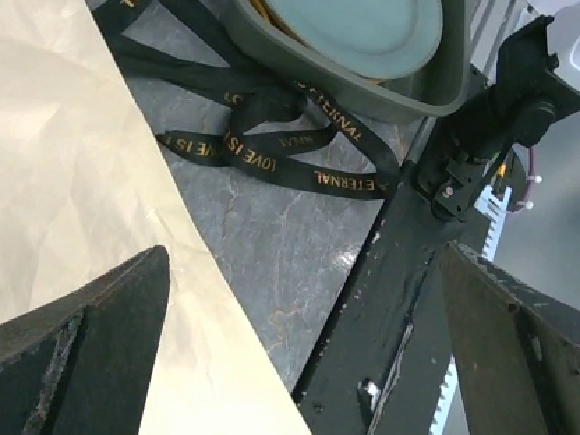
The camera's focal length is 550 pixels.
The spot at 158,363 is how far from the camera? It's roughly 0.364 metres from the lens.
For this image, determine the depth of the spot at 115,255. Looks like 0.369 metres.
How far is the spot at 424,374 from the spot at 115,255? roughly 0.268 metres
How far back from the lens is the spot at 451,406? 0.464 metres or so.
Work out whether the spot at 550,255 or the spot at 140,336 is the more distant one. The spot at 550,255 is deeper.
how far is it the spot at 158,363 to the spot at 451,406 Best guess: 0.252 metres.
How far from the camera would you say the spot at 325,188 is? It's roughly 0.471 metres from the lens.
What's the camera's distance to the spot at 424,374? Estimated at 0.460 metres.
